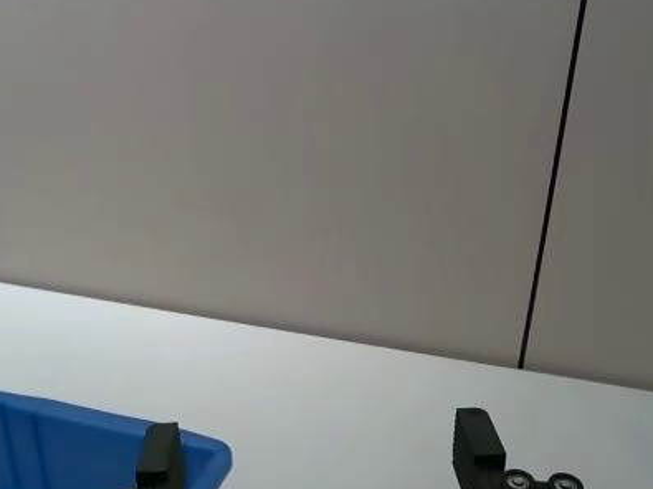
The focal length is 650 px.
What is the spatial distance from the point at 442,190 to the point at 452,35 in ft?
0.40

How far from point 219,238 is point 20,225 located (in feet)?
0.74

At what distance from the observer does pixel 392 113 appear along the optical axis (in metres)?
0.53

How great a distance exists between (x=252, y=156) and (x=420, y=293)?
0.19 m

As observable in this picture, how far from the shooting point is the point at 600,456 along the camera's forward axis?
465mm

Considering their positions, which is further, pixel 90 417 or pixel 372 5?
pixel 372 5

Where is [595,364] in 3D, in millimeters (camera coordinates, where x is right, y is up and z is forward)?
(229, -102, 559)

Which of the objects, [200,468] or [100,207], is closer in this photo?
[200,468]

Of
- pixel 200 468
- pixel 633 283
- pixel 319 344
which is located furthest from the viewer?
pixel 319 344

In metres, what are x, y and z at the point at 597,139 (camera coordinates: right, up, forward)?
(0.203, 0.078, 0.498)

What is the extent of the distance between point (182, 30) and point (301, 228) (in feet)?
0.65

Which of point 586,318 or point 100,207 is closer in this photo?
point 586,318

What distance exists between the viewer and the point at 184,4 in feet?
1.80

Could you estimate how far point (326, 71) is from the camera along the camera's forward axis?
53.6cm

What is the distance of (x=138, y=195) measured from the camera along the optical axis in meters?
0.62

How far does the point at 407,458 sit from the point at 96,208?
386 mm

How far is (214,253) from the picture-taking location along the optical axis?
2.042ft

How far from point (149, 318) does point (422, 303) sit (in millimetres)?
265

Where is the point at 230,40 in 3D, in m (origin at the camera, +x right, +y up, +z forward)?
(-0.081, 0.171, 0.548)

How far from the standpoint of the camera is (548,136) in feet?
1.66

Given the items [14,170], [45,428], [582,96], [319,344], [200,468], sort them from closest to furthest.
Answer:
[200,468] < [45,428] < [582,96] < [319,344] < [14,170]

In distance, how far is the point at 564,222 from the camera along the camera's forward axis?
1.724ft

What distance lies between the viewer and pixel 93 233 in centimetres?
64.9
